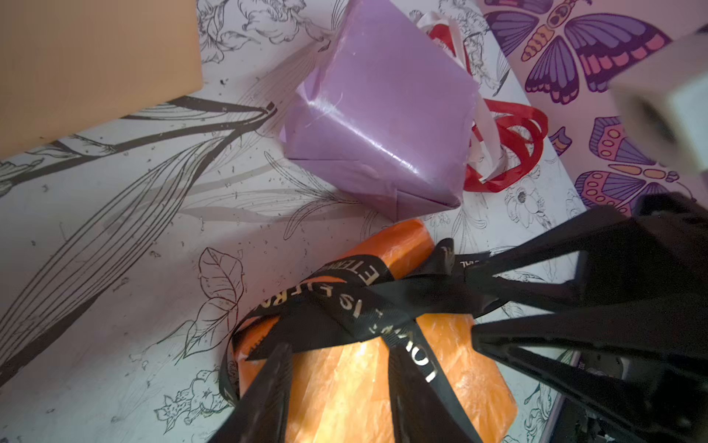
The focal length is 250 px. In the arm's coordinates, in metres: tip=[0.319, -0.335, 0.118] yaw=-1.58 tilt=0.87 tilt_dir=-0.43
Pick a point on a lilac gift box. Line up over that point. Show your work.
Lilac gift box: pixel (377, 130)
Where the gripper would land: (324, 350)
Offset right in the picture ≈ 0.038 m
Offset up in the picture ≈ 0.121 m
Picture right, in the arm's axes = (cos(yaw), sin(yaw)) = (cos(-1.58), sin(-1.58)) = (-0.009, -1.000)
Picture up, in the arm's axes = (-sin(yaw), cos(yaw)) = (1.000, -0.009)
Move = offset right × picture right + offset up × picture up = 0.038 × (-0.009, -1.000) + 0.121 × (1.000, -0.009) = (0.121, -0.039) m
Goal = tip + move = (0.319, -0.335) + (0.121, -0.039) = (0.440, -0.374) m
Length of the move = √(0.121² + (-0.039)²) = 0.127 m
Lined up already (within 0.02 m)? 0.127 ≥ 0.02, so no
